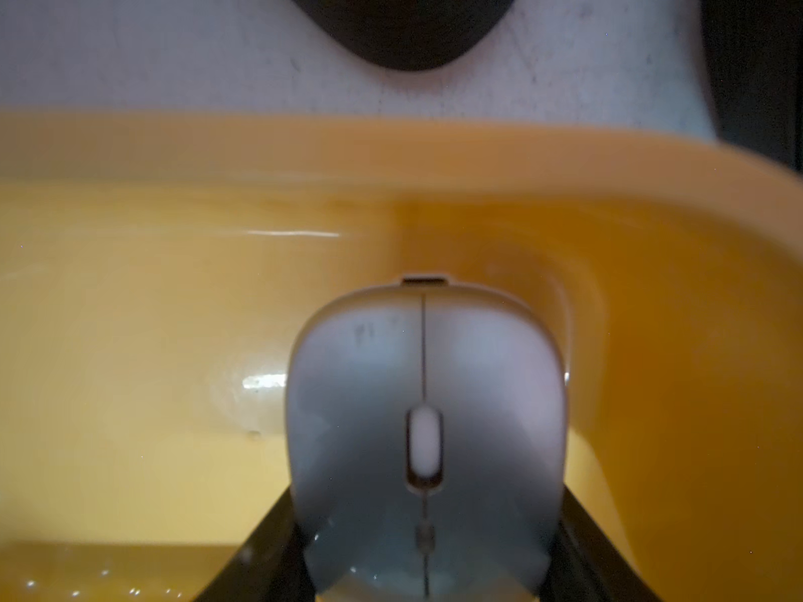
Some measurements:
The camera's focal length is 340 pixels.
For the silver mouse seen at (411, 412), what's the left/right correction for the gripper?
The left/right gap between the gripper fingers and the silver mouse measures 0.5cm to the left.
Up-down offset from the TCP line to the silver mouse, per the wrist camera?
Looking through the wrist camera, the vertical separation between the gripper's forward line and the silver mouse is 4.2cm up.
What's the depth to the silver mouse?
Looking through the camera, the silver mouse is about 6.4cm away.
